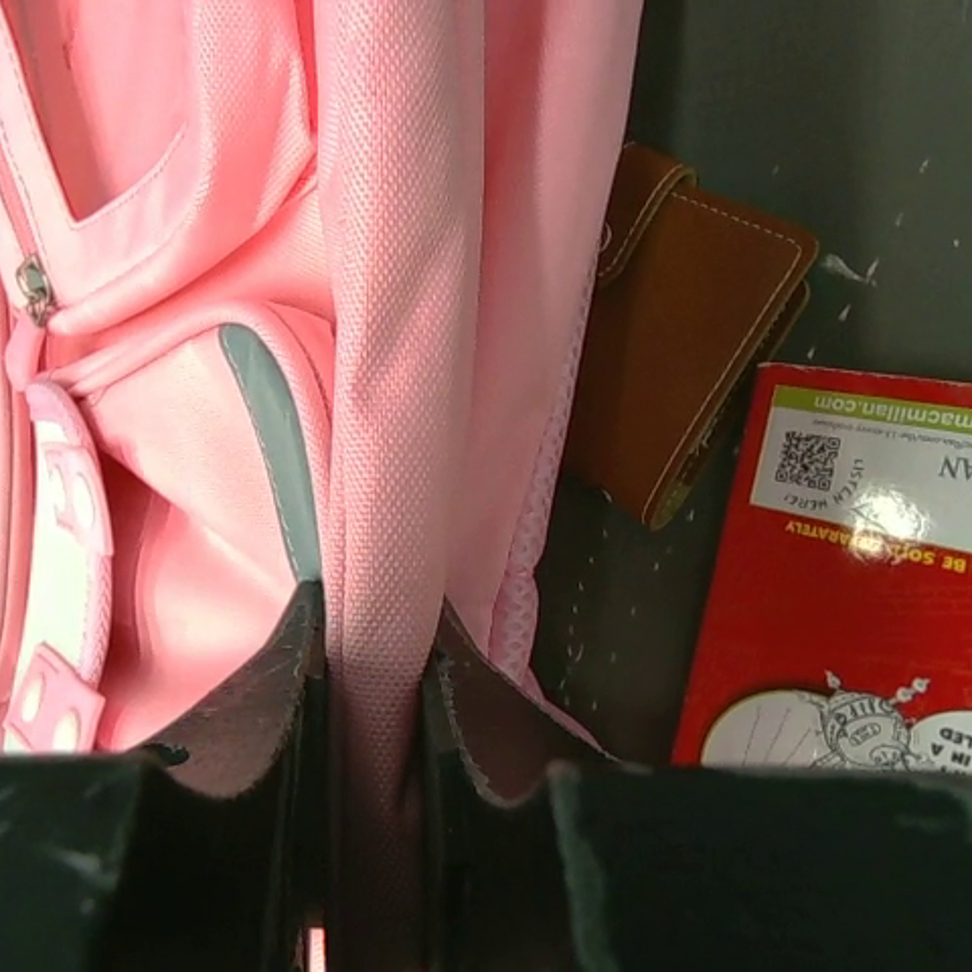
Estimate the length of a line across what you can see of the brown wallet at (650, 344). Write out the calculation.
Real size ~ 7.8 cm
Endpoints: (579, 476), (727, 203)
Apparent size = sqrt((727 - 579)**2 + (476 - 203)**2) = 311 px
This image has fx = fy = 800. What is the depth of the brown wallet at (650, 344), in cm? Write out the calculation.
Distance from the camera = focal length * real size / apparent size = 800 * 7.8 / 311 = 20.1 cm
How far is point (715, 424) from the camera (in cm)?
20.4
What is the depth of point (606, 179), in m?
0.14
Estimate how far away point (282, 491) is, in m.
0.14
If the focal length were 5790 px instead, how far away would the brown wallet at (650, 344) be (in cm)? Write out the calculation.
Distance from the camera = focal length * real size / apparent size = 5790 * 7.8 / 311 = 145.2 cm
